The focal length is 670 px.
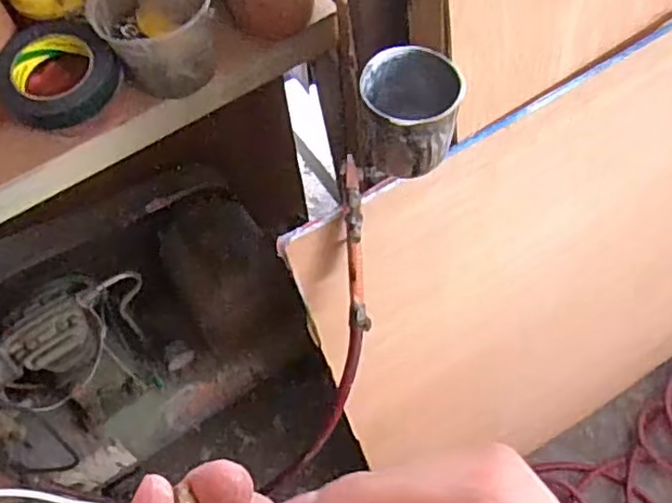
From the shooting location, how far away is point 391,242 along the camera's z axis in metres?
0.67

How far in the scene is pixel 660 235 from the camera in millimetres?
1015

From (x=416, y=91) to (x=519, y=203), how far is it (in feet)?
0.76

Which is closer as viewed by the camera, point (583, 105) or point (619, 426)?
point (583, 105)

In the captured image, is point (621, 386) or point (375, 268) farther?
point (621, 386)

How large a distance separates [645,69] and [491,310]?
1.128ft

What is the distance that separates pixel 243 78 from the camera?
0.78 metres

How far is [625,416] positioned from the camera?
1343mm

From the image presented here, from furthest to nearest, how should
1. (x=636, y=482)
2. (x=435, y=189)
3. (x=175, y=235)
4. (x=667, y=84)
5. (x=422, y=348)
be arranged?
1. (x=636, y=482)
2. (x=175, y=235)
3. (x=422, y=348)
4. (x=667, y=84)
5. (x=435, y=189)

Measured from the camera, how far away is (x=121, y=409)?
1.07 meters

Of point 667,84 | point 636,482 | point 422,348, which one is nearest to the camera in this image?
point 667,84

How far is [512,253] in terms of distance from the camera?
0.81 m

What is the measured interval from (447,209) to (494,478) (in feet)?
1.80

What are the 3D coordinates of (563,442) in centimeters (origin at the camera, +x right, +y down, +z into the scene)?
(45.3, 38.2, 133.4)

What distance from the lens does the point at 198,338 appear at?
3.593ft

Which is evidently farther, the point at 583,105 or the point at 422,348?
the point at 422,348

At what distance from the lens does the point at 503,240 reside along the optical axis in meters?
0.78

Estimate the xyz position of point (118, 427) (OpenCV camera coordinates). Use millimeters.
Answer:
(-350, 284, 1075)

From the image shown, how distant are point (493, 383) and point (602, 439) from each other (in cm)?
47.0

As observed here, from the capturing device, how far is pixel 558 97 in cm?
64.2

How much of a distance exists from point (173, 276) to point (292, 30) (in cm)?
47.9

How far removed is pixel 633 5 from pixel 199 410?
35.58 inches

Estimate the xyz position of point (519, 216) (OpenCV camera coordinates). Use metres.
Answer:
(0.209, -0.040, 0.760)
